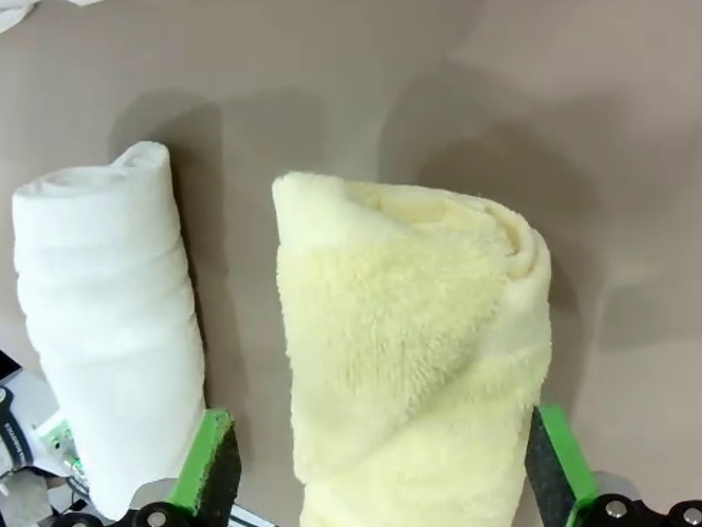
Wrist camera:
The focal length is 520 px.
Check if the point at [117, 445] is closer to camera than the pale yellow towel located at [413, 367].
no
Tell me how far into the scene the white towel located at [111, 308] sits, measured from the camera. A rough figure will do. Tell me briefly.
Looks like 210 mm.
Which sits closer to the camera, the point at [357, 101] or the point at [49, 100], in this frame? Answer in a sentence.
The point at [357, 101] is in front.
